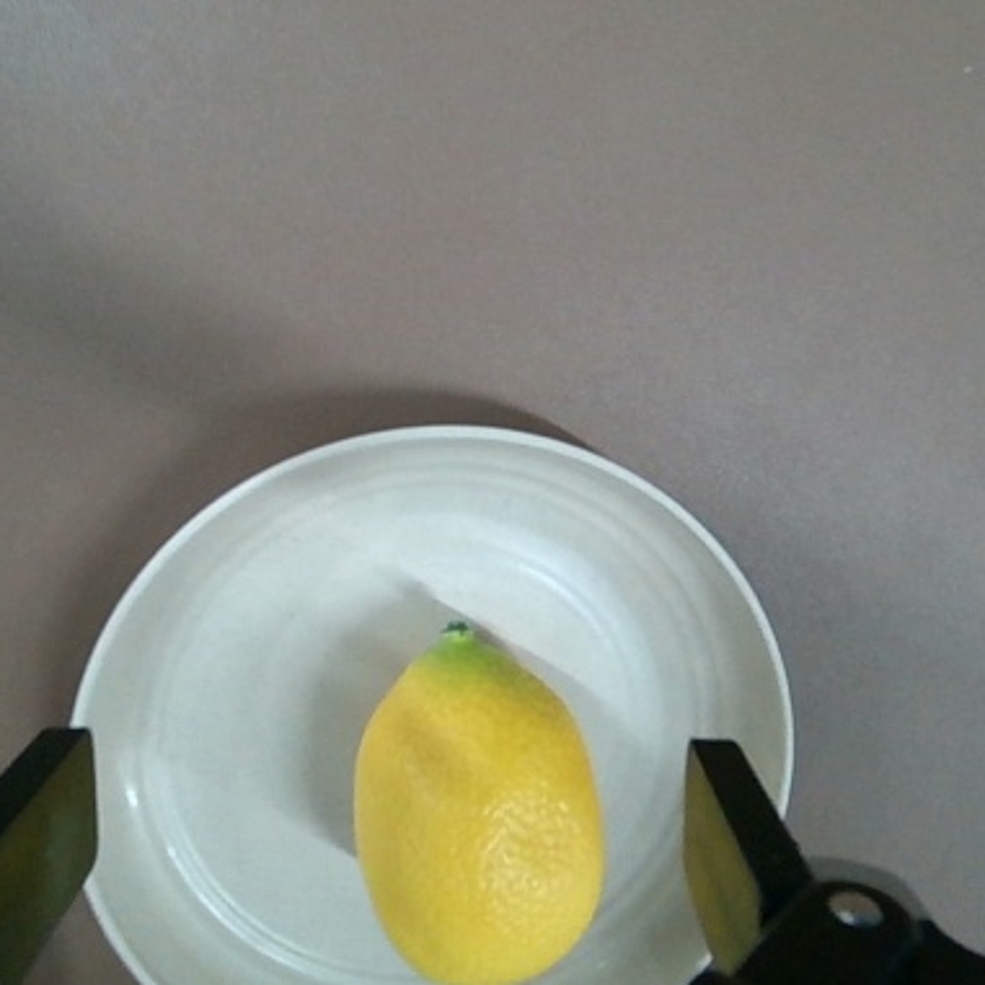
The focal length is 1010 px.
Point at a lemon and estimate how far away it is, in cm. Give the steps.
Location: (479, 815)
Edges: (355, 831), (593, 781)
Span in pixels = sqrt((593 - 355)^2 + (831 - 781)^2) = 243 px
Physical span ≈ 6.1 cm
Distance = focal length * physical span / span in pixels = 1010 * 6.1 / 243 = 25.4 cm
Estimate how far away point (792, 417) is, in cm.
29.0
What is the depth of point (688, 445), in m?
0.29
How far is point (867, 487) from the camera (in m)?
0.30
